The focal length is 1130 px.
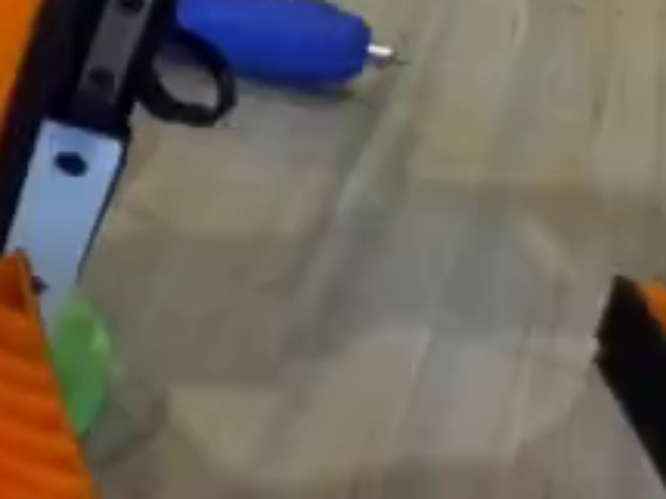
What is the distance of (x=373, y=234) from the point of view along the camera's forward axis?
0.528 metres

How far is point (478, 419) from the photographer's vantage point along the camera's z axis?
17.43 inches

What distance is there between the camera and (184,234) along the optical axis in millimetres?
492

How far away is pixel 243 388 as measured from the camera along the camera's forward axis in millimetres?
422

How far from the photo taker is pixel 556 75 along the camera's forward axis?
711 millimetres

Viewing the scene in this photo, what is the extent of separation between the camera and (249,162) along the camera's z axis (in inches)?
21.80

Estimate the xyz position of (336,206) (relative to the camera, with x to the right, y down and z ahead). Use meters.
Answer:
(0.000, -0.020, 0.540)

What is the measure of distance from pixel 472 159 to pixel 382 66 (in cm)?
9.7

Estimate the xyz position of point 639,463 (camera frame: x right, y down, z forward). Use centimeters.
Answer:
(10.9, 7.9, 44.6)

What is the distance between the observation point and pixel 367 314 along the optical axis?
0.477 meters

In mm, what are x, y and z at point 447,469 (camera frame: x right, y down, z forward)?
(39, 78, 416)

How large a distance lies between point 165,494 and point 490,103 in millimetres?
361

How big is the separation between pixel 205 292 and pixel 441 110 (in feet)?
0.761

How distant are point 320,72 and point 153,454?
0.284 meters

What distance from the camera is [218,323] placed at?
0.449m

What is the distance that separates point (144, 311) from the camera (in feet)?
1.452
